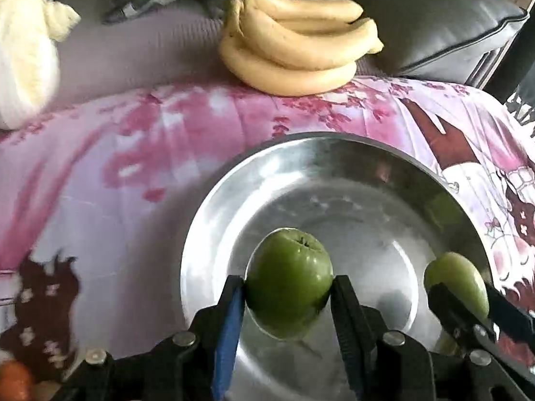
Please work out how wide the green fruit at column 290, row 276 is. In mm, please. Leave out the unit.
35
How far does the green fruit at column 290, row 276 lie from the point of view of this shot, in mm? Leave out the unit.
110
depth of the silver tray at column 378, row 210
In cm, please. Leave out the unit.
24.9
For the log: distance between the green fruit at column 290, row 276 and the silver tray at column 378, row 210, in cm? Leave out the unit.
16.2
